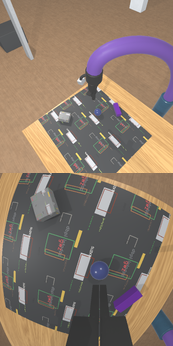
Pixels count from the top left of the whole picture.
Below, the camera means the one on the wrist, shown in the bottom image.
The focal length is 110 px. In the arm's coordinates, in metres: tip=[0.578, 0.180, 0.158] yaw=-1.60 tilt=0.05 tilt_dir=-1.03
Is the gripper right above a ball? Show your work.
Ball: pixel (99, 270)
Going straight down, the gripper lands at: (96, 257)
Offset right in the picture ≈ 0.006 m
Offset up in the picture ≈ -0.019 m
Picture right, in the arm's axes = (cos(yaw), sin(yaw)) = (cos(-1.60), sin(-1.60)) = (-0.029, -1.000)
Picture up, in the arm's axes = (-sin(yaw), cos(yaw)) = (1.000, -0.029)
Move = offset right × picture right + offset up × picture up = 0.006 × (-0.029, -1.000) + (-0.019) × (1.000, -0.029) = (-0.019, -0.005) m
New position = tip + move = (0.578, 0.180) + (-0.019, -0.005) = (0.559, 0.175) m
Length of the move = √((-0.019)² + (-0.005)²) = 0.01965 m
Lined up (within 0.02 m)? 0.01965 < 0.02, so yes
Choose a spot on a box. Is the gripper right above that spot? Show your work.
Box: pixel (44, 205)
Going straight down, the gripper lands at: (96, 257)
Offset right in the picture ≈ -0.110 m
Offset up in the picture ≈ 0.123 m
Picture right, in the arm's axes = (cos(yaw), sin(yaw)) = (cos(-1.60), sin(-1.60)) = (-0.029, -1.000)
Picture up, in the arm's axes = (-sin(yaw), cos(yaw)) = (1.000, -0.029)
Move = offset right × picture right + offset up × picture up = -0.110 × (-0.029, -1.000) + 0.123 × (1.000, -0.029) = (0.126, 0.106) m
New position = tip + move = (0.578, 0.180) + (0.126, 0.106) = (0.704, 0.286) m
Length of the move = √(0.126² + 0.106²) = 0.165 m
Lined up (within 0.02 m)? 0.165 ≥ 0.02, so no
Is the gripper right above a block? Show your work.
Block: pixel (127, 299)
Going straight down, the gripper lands at: (96, 257)
Offset right in the picture ≈ 0.077 m
Offset up in the picture ≈ -0.105 m
Picture right, in the arm's axes = (cos(yaw), sin(yaw)) = (cos(-1.60), sin(-1.60)) = (-0.029, -1.000)
Picture up, in the arm's axes = (-sin(yaw), cos(yaw)) = (1.000, -0.029)
Move = offset right × picture right + offset up × picture up = 0.077 × (-0.029, -1.000) + (-0.105) × (1.000, -0.029) = (-0.107, -0.074) m
New position = tip + move = (0.578, 0.180) + (-0.107, -0.074) = (0.471, 0.106) m
Length of the move = √((-0.107)² + (-0.074)²) = 0.130 m
Lined up (within 0.02 m)? 0.130 ≥ 0.02, so no
